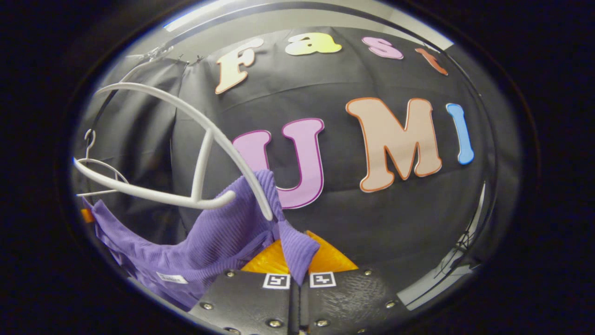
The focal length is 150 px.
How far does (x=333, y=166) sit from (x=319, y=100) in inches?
9.19

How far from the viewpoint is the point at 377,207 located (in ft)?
1.292

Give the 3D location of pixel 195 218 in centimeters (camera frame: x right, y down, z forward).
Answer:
(-37.3, 19.5, 41.2)

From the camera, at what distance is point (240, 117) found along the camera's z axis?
18.00 inches

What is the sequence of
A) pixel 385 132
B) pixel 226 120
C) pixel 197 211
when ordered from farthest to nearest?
1. pixel 226 120
2. pixel 197 211
3. pixel 385 132

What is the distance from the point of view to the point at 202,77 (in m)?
0.495

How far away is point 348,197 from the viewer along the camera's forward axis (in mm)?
412

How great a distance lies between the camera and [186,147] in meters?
0.467

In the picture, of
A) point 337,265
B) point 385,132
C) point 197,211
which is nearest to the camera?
point 337,265

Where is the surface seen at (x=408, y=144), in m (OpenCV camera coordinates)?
(0.336, -0.091, 0.358)

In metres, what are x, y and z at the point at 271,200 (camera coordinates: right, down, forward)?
(-0.024, 0.029, 0.125)

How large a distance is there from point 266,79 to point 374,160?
485 mm

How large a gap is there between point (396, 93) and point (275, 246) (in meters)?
0.568

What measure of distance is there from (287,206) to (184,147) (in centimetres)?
49.3

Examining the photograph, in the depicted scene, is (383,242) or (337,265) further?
(383,242)

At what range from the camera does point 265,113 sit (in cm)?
44.1

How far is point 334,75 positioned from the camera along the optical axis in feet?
1.294

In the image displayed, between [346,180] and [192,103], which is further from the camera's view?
[192,103]

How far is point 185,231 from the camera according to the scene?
1.302 ft

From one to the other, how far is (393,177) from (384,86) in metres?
0.349

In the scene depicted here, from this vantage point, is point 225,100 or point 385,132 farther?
point 225,100

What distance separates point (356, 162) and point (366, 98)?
0.218 metres

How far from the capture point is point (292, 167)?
44.9 cm
